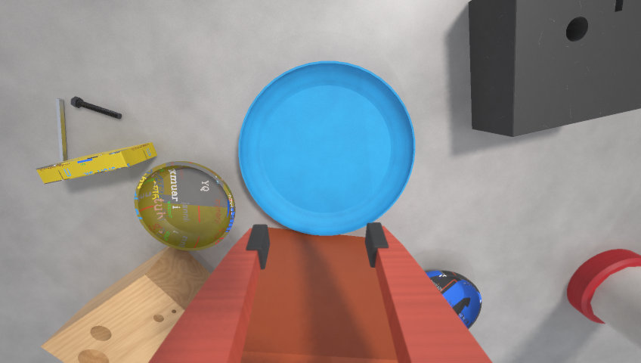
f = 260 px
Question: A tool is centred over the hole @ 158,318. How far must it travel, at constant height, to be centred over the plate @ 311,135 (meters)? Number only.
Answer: 0.20

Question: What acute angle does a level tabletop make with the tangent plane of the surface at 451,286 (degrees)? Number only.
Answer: 0

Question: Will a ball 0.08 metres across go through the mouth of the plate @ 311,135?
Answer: Yes

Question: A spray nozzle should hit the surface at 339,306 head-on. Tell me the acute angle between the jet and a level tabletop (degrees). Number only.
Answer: 0

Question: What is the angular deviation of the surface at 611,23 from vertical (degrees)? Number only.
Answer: 90

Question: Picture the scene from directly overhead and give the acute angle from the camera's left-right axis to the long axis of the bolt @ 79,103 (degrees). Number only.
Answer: 20

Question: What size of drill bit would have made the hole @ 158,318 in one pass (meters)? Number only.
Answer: 0.01

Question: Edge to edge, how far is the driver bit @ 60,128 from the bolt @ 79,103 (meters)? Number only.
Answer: 0.01

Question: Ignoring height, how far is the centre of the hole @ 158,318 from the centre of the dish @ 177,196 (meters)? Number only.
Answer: 0.09

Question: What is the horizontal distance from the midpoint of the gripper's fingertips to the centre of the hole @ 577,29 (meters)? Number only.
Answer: 0.21

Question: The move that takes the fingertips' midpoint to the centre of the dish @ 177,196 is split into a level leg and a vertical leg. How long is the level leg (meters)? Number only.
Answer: 0.12

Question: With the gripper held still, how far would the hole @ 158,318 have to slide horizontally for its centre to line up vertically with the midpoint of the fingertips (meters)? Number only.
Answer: 0.17

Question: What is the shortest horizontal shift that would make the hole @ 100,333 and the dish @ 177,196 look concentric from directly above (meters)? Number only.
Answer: 0.13

